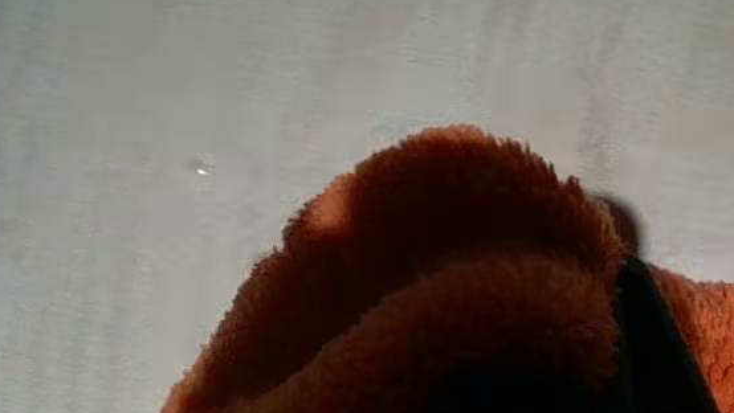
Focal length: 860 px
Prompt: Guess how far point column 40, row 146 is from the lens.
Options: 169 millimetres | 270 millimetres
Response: 169 millimetres

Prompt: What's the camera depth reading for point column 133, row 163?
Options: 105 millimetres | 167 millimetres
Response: 167 millimetres

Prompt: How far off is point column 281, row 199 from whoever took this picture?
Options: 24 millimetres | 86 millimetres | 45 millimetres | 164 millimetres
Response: 164 millimetres

